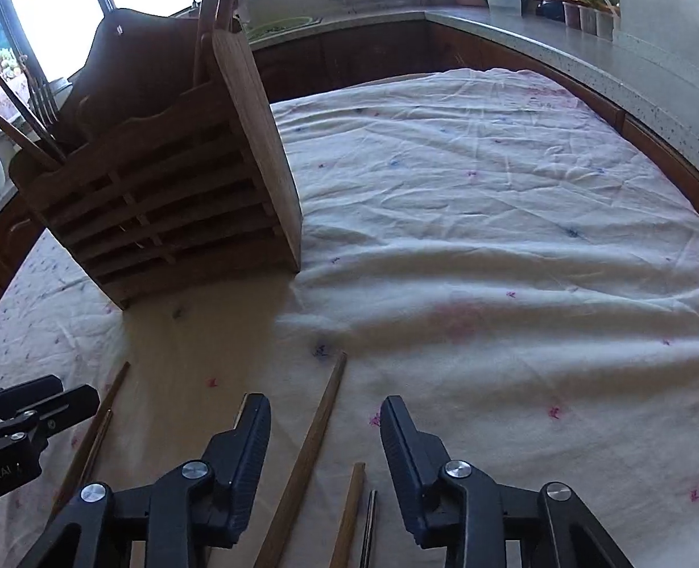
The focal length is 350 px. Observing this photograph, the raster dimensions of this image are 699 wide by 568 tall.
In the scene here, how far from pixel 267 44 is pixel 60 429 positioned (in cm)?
120.5

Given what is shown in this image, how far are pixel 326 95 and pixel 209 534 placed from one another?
45.2cm

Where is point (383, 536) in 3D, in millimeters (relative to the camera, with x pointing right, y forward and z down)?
(14, 101, 89)

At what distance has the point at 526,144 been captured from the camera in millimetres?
256

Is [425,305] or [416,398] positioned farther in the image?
[425,305]

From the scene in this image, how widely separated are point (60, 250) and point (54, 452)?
28.9 cm

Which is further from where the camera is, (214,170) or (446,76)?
(446,76)

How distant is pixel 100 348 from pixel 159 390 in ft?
0.240

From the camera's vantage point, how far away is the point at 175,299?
20.4cm

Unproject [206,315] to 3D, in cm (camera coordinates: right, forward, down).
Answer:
(-8.2, 18.9, 1.7)

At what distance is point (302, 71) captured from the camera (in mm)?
1023

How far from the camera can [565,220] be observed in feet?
0.617

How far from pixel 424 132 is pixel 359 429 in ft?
0.850

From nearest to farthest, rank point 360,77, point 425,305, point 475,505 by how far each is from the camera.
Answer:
1. point 475,505
2. point 425,305
3. point 360,77

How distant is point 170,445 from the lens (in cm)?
13.7

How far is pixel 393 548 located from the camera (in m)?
0.097

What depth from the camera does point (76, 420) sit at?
12.7 cm

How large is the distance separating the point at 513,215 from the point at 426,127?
14.6cm

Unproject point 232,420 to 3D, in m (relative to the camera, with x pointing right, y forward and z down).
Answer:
(-0.052, 0.142, 0.061)

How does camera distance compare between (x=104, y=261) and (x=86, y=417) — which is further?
(x=104, y=261)

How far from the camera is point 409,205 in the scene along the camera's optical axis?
221mm

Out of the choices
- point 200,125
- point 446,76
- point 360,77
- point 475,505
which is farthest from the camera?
point 360,77

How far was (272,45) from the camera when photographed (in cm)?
94.5
